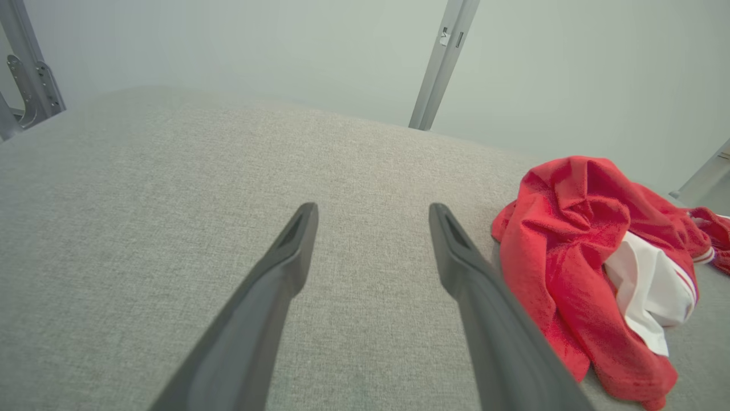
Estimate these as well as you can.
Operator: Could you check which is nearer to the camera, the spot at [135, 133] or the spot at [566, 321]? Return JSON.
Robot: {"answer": "spot at [566, 321]"}
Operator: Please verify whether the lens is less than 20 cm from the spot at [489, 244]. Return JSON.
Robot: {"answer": false}
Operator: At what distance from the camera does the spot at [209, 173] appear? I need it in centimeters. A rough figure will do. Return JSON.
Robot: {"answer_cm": 25}
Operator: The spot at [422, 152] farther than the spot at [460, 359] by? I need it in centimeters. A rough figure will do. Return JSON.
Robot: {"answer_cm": 19}
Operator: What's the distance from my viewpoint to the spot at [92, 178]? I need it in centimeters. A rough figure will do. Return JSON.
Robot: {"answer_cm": 22}
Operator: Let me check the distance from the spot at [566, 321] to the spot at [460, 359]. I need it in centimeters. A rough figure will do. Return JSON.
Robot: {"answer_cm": 8}
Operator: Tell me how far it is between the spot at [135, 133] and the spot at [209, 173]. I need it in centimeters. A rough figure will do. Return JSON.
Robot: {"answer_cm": 10}
